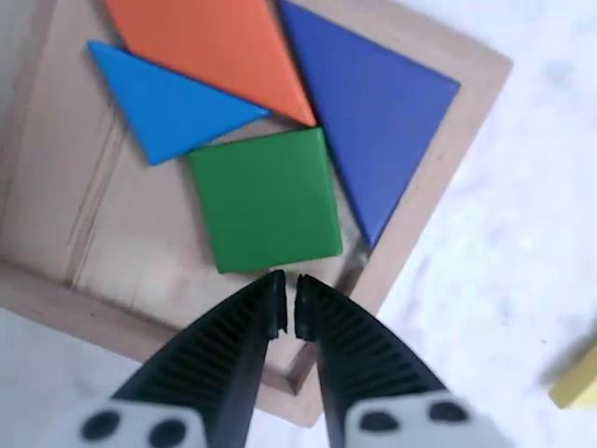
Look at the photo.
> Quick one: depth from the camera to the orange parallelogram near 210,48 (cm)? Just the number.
9.8
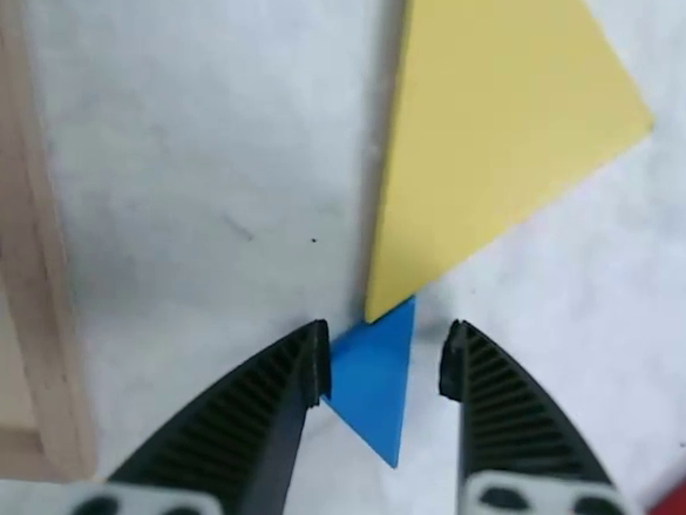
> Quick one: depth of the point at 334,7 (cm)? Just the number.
9.6
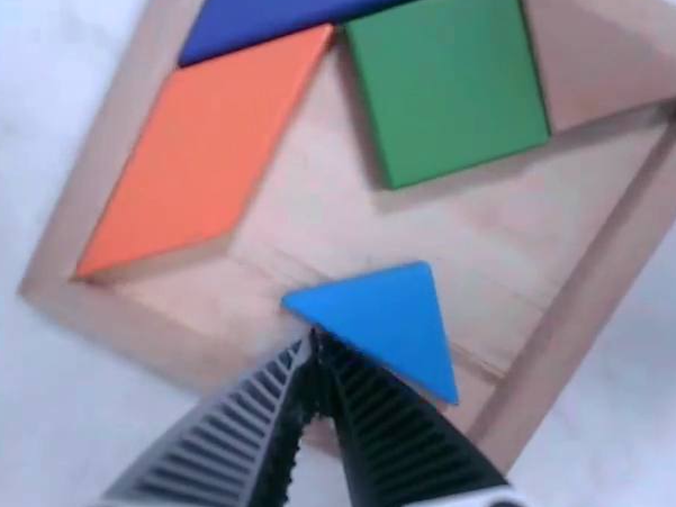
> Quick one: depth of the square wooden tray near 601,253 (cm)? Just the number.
12.8
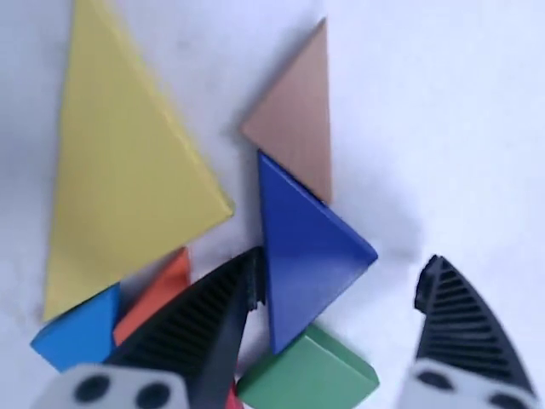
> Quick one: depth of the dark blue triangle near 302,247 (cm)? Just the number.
10.7
